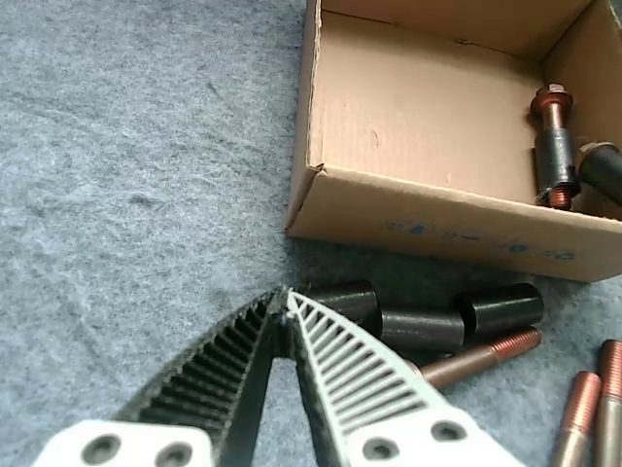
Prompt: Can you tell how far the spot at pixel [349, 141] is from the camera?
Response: 21.1 cm.

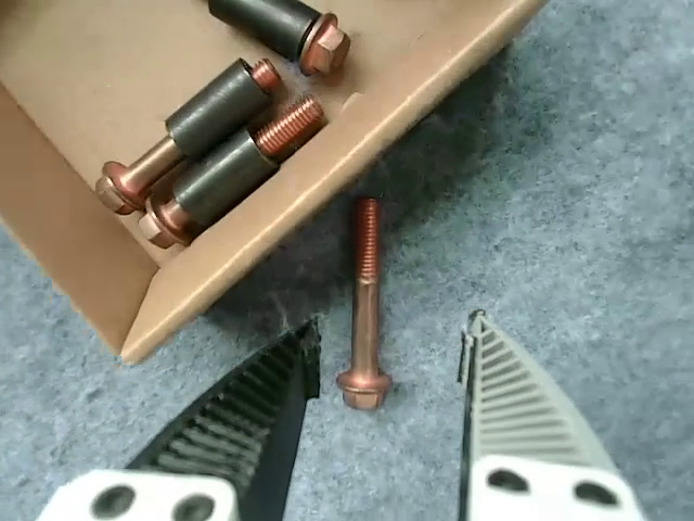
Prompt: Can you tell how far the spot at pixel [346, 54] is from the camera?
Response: 16.2 cm.

